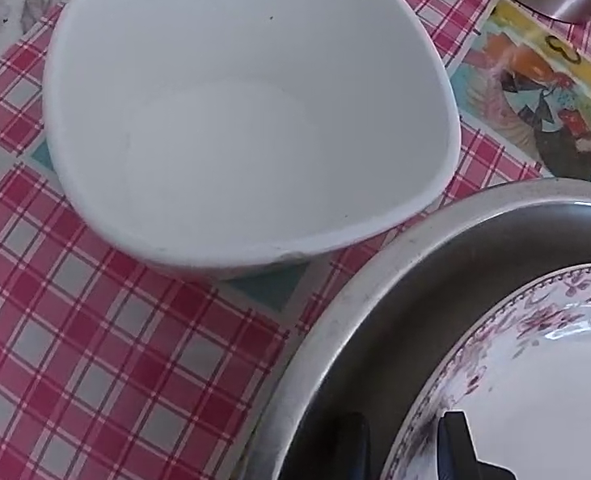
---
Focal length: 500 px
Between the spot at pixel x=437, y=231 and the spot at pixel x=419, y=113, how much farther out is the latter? 2.3 centimeters
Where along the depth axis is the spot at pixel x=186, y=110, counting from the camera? 18.3 centimeters
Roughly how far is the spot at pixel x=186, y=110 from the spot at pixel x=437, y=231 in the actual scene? 11.2 centimeters
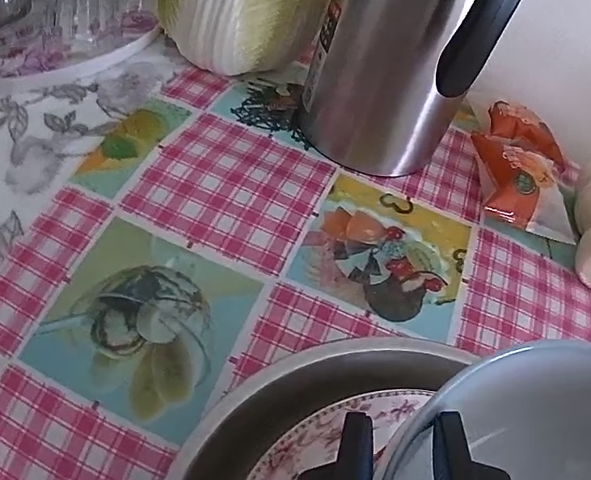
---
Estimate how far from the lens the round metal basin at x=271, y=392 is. 20.9 centimeters
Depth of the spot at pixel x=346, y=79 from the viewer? 35.4 centimeters
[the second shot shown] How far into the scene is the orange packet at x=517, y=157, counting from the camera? 38.4 centimeters
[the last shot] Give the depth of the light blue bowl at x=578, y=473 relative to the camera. 13.4 centimeters
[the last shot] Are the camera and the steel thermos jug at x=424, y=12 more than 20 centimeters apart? Yes
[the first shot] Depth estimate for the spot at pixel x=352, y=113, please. 16.9 centimeters
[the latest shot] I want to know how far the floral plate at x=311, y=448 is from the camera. 20.7 centimeters
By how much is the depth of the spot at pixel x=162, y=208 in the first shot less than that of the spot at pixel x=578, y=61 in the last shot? 27.4 centimeters
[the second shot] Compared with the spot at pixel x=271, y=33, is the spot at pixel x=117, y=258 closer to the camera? Yes
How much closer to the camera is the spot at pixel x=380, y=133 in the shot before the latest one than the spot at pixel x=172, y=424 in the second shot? 9.6 centimeters
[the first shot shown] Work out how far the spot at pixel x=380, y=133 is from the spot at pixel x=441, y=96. 2.5 centimeters
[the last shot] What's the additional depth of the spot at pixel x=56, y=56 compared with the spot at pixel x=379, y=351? 18.1 centimeters
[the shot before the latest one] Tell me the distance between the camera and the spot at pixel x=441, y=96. 13.6 centimeters
